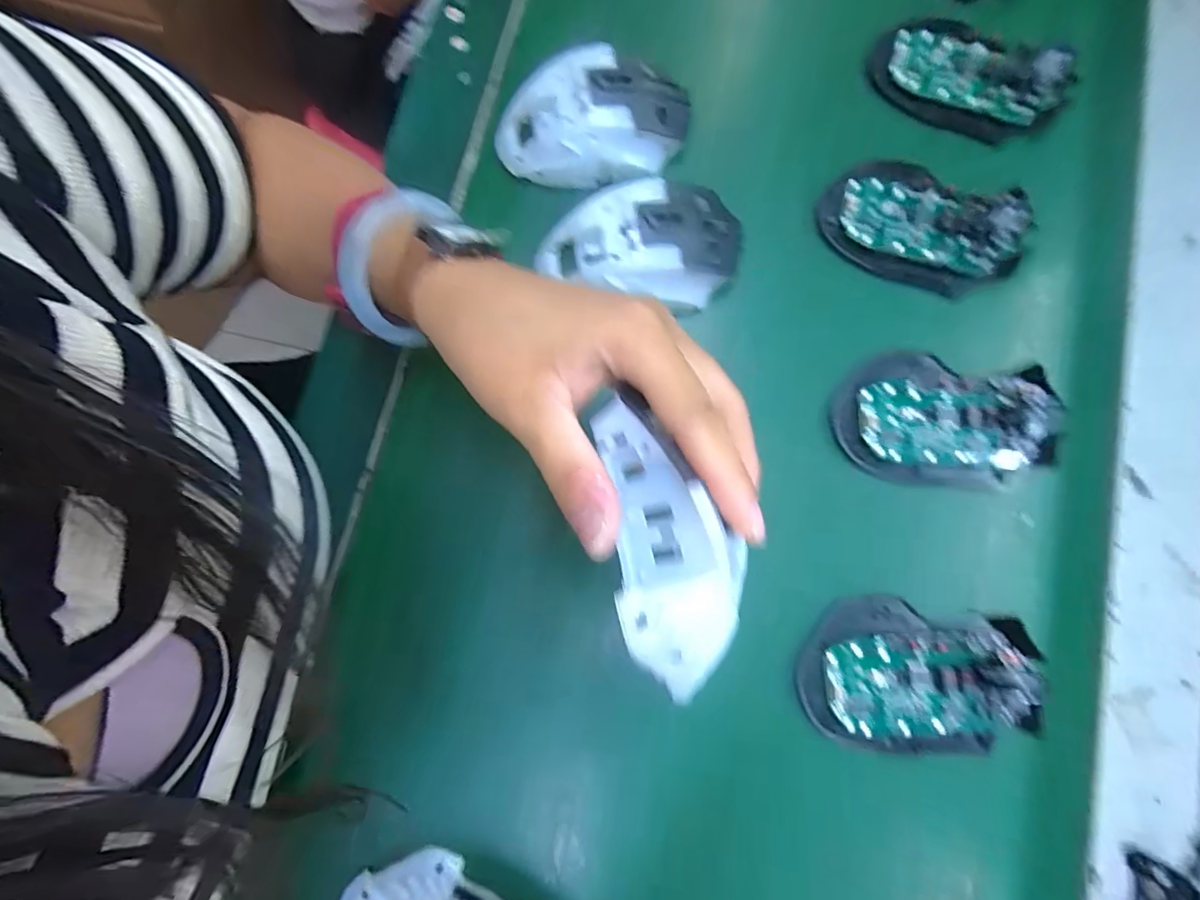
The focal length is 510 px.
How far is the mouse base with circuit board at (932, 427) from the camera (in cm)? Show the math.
Endpoints: (828, 409), (1059, 433)
Physical size ≈ 12.8 cm
Apparent size = √((1059 - 828)² + (433 - 409)²) = 232 px
Depth = focal length × physical size / apparent size = 510 × 12.8 / 232 = 28.1 cm
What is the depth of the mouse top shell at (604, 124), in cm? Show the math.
Endpoints: (501, 116), (691, 115)
Physical size ≈ 11.3 cm
Apparent size = √((691 - 501)² + (116 - 115)²) = 190 px
Depth = focal length × physical size / apparent size = 510 × 11.3 / 190 = 30.3 cm
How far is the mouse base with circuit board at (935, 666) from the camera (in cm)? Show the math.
Endpoints: (796, 658), (1043, 701)
Physical size ≈ 12.4 cm
Apparent size = √((1043 - 796)² + (701 - 658)²) = 251 px
Depth = focal length × physical size / apparent size = 510 × 12.4 / 251 = 25.2 cm
